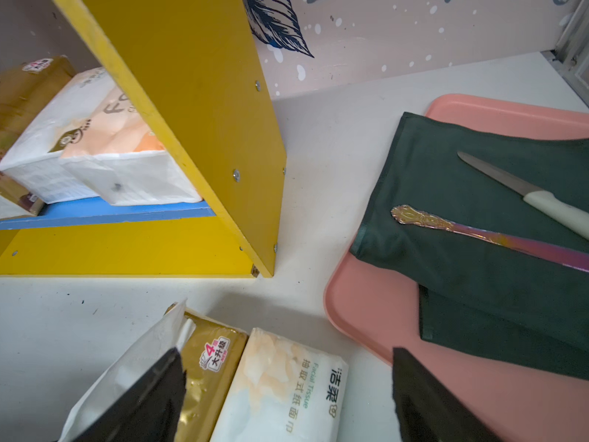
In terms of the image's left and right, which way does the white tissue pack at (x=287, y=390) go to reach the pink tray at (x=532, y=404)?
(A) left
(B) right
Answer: B
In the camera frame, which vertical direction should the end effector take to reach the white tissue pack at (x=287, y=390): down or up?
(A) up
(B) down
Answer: B
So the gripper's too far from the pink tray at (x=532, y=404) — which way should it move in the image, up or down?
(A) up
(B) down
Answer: B
